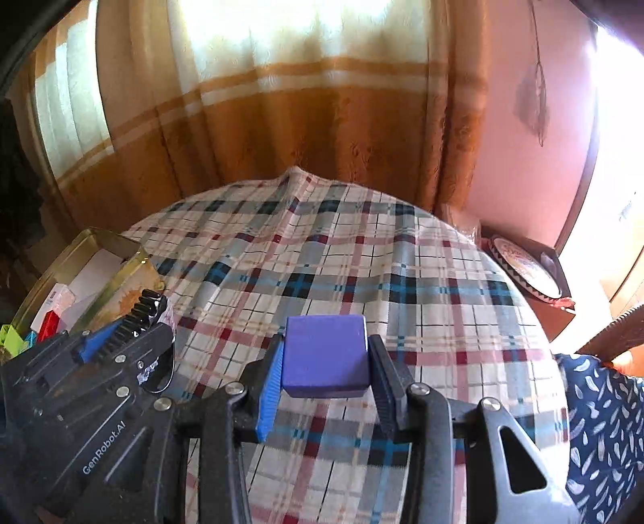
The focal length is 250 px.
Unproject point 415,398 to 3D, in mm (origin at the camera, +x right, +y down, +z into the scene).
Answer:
(30, 40, 70)

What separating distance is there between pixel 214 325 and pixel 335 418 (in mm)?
111

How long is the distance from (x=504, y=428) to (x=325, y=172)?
55.4cm

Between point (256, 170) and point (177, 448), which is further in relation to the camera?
point (256, 170)

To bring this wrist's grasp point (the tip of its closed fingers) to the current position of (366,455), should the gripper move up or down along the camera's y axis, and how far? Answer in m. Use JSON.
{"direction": "down", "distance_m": 0.056}

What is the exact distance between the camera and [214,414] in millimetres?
62

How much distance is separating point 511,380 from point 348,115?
49.9cm

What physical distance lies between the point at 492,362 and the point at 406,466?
81mm

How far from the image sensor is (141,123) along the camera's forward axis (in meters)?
0.426

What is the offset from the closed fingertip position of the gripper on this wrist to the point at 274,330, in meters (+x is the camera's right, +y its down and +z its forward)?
(-0.036, 0.000, 0.037)

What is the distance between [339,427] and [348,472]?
0.027 m

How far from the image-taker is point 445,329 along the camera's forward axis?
14.6 cm

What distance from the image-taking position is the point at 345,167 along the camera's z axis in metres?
0.492

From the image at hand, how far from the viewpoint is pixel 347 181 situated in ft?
1.690

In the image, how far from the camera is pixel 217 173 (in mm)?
564

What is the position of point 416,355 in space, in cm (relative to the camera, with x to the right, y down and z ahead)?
(5.6, 4.8, 13.9)

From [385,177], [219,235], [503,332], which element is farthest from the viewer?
[385,177]

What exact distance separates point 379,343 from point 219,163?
23.82 inches

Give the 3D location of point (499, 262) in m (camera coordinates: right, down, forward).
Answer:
(0.404, -0.035, 0.468)

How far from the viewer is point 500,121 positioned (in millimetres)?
404

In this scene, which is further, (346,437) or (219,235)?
(219,235)

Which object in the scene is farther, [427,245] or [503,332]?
[427,245]

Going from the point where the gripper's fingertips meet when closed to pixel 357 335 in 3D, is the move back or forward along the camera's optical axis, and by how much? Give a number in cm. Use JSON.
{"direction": "back", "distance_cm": 1.9}

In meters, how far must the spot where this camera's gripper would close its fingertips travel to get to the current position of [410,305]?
0.071

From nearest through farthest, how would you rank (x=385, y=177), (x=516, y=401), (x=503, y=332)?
(x=516, y=401), (x=503, y=332), (x=385, y=177)

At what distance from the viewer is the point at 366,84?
1.266ft

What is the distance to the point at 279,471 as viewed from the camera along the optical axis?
100 mm
